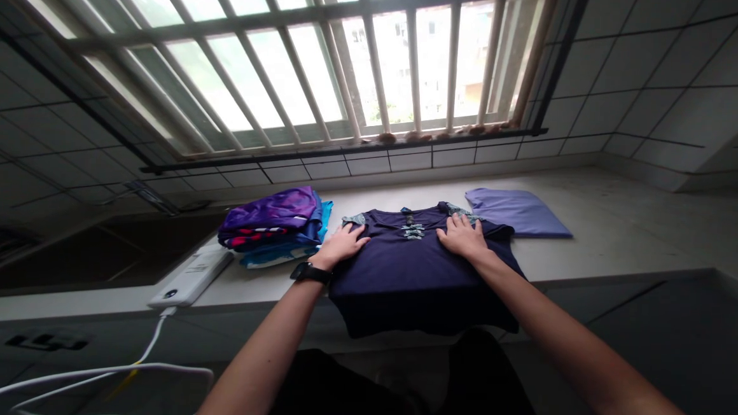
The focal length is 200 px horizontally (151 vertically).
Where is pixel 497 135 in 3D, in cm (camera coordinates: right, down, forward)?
(41.1, -30.9, 60.2)

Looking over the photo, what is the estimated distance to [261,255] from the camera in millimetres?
462

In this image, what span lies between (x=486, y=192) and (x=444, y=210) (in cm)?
16.8

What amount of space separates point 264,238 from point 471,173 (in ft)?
2.321

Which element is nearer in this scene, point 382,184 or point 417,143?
point 417,143

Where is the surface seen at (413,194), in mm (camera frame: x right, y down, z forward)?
(152, -60, 670)

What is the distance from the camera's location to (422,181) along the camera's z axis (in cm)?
76.4

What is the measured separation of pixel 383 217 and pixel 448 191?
0.272m

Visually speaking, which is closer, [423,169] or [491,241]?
[491,241]

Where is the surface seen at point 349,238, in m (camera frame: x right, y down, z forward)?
(-0.040, 0.089, 0.442)

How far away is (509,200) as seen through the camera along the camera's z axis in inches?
19.70

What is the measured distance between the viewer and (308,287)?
12.57 inches

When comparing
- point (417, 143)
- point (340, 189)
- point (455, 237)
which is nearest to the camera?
point (455, 237)

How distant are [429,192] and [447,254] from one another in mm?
339

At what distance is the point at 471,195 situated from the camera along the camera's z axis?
56.9 centimetres

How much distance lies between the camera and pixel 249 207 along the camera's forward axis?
21.31 inches

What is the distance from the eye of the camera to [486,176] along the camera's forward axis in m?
0.721

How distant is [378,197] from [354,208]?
4.27 inches

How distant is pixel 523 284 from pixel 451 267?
0.397 ft

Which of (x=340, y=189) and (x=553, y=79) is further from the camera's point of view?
(x=340, y=189)

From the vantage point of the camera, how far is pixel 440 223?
0.482 metres

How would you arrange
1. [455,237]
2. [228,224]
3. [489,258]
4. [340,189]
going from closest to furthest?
1. [489,258]
2. [455,237]
3. [228,224]
4. [340,189]

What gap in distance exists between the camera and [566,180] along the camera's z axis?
58.6 cm
